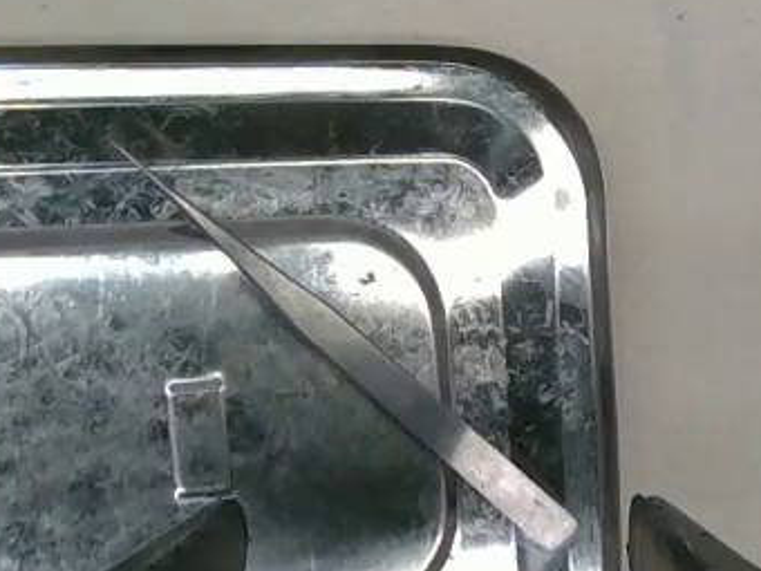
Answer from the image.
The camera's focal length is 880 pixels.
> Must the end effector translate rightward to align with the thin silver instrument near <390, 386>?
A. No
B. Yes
A. No
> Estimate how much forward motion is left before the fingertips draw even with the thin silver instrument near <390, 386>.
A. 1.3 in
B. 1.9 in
B. 1.9 in
